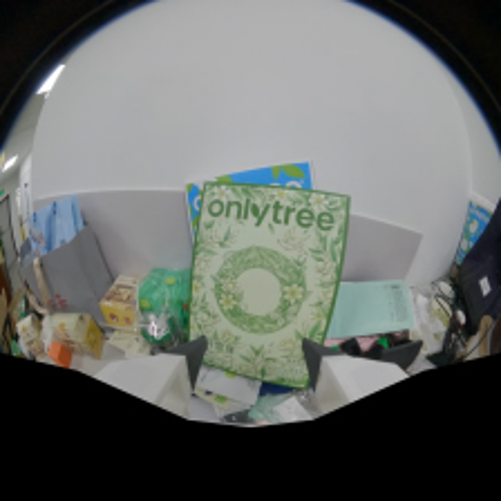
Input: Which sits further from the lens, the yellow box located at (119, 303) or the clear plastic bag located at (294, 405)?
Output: the yellow box
